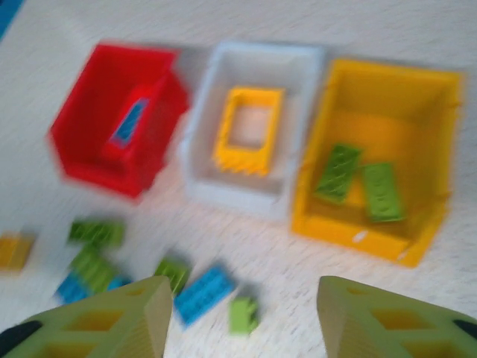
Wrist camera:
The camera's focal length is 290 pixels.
- If someone slid the white bin at <298, 63> over to the red bin at <82, 127>, would it travel up or down in the frame?
- Down.
- Horizontal position check: is the white bin at <298, 63> right or left of the blue brick at <128, 123> in the image?
- Right.
- What's the sideways direction that gets the gripper in line with the red bin at <82, 127>?
- Left.
- Is the red bin at <82, 127> sitting left or right of the orange brick at <250, 130> in the photo?
- Left.
- quick one: in the image, would the white bin at <298, 63> go down or up to get to the orange brick at <250, 130>?
- Down.
- Down or up in the picture: which way must the blue brick at <128, 123> go to end up at the white bin at <298, 63>?
- Up.
